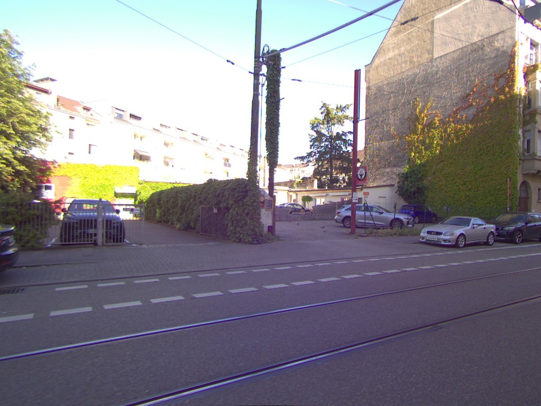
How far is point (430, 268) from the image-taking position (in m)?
8.52

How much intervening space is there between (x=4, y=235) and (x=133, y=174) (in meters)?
29.6

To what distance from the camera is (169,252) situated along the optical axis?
995 centimetres

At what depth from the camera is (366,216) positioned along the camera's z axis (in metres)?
20.5

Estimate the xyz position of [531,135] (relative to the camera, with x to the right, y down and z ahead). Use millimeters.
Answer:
(19233, -4773, 24583)

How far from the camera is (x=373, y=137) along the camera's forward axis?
118ft

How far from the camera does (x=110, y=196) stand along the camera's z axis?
33.4 metres

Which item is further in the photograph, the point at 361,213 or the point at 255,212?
the point at 361,213

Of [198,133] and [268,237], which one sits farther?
[198,133]

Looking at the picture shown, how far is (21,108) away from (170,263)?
64.0 ft

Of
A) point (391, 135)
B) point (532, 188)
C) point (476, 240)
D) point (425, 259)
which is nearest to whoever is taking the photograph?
point (425, 259)

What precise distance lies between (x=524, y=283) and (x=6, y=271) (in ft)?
36.3

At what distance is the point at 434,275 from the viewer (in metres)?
7.58

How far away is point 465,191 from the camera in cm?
2718

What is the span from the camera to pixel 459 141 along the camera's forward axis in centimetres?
2786

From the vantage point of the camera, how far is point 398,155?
33.0 m

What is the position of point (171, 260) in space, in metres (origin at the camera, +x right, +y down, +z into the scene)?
(-2.68, 1.48, 9.01)

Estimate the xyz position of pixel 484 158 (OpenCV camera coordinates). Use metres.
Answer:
(16.71, -3.31, 26.06)

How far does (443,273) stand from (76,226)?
10.7 meters

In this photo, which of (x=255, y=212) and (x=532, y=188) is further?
(x=532, y=188)

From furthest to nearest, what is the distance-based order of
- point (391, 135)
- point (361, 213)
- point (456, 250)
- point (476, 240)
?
point (391, 135) > point (361, 213) > point (476, 240) > point (456, 250)

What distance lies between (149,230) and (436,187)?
24265mm

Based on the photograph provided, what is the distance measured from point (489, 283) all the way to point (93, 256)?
9597 millimetres
